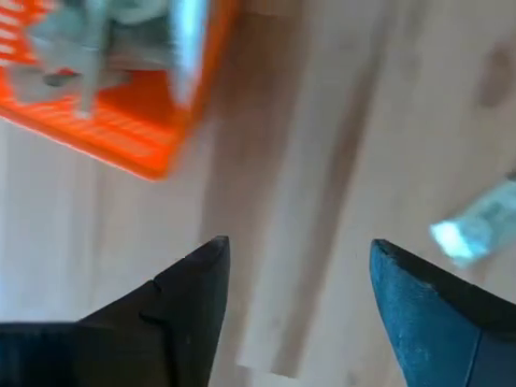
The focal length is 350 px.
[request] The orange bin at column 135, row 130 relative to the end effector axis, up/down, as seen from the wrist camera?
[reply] up 0.024 meters
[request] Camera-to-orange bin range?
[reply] 0.196 meters
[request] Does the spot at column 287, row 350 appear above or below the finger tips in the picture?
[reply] below
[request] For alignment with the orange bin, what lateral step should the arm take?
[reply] left 0.088 meters
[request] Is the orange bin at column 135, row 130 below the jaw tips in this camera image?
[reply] no
